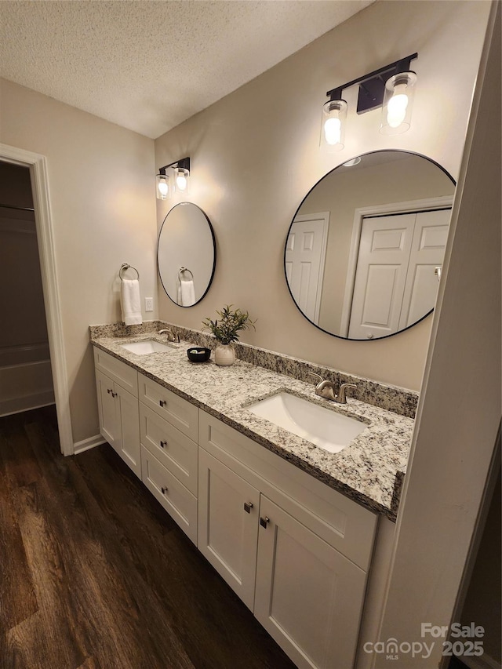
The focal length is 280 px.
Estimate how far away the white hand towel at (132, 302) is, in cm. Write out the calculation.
Edge pixels: (128, 279), (132, 325)
Real span: about 36.1 cm
Apparent span = sqrt((132 - 128)^2 + (325 - 279)^2) = 46 px
Depth = focal length * real span / apparent span = 280 * 36.1 / 46 = 219.7 cm
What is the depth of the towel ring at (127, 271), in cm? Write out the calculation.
Edge pixels: (118, 273), (139, 273)
Real span: about 16.1 cm
Apparent span = 139 - 118 = 21 px
Depth = focal length * real span / apparent span = 280 * 16.1 / 21 = 214.7 cm
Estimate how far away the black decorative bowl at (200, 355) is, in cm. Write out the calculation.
Edge pixels: (186, 354), (210, 354)
Real span: about 14.6 cm
Apparent span = 210 - 186 = 24 px
Depth = focal length * real span / apparent span = 280 * 14.6 / 24 = 170.3 cm
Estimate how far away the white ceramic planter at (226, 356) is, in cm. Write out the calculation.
Edge pixels: (225, 344), (225, 366)
Real span: about 12.7 cm
Apparent span = 366 - 344 = 22 px
Depth = focal length * real span / apparent span = 280 * 12.7 / 22 = 161.6 cm
